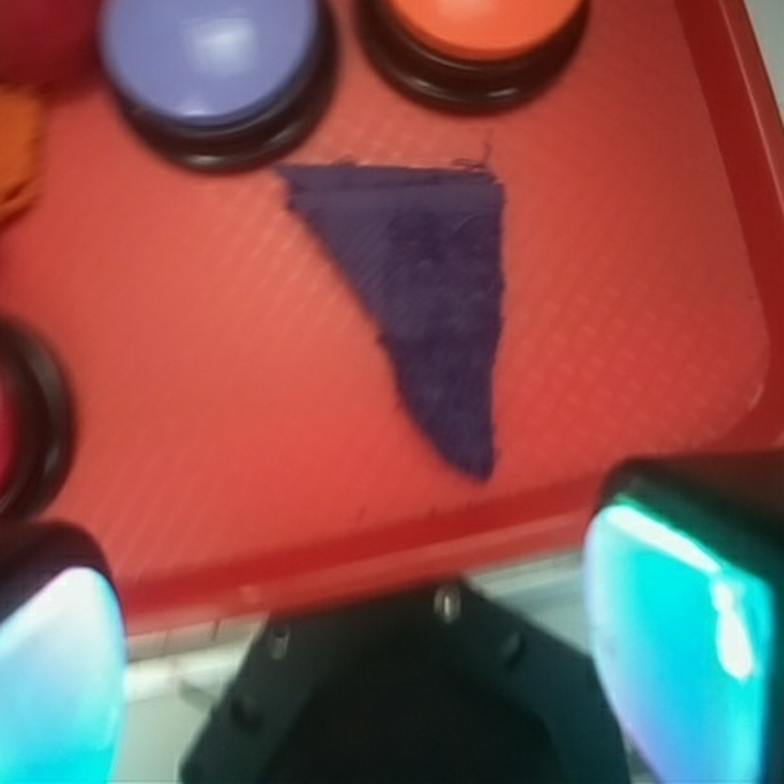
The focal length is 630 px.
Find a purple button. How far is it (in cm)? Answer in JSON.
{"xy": [210, 12], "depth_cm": 22.3}
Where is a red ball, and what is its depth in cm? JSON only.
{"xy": [33, 10], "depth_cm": 23.1}
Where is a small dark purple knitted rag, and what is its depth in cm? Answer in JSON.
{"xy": [411, 235], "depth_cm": 24.0}
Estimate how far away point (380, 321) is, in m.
0.239
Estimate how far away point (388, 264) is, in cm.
24.0
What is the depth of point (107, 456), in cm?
24.9
